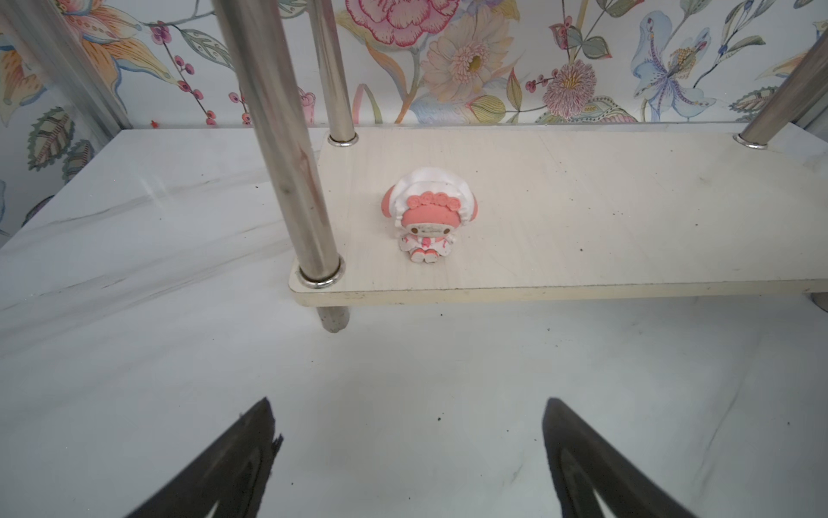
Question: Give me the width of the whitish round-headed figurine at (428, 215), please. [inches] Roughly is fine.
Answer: 2 inches or so.

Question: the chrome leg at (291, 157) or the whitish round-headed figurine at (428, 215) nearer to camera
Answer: That's the chrome leg.

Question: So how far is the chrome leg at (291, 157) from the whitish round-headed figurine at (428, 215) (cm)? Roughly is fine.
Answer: roughly 8 centimetres

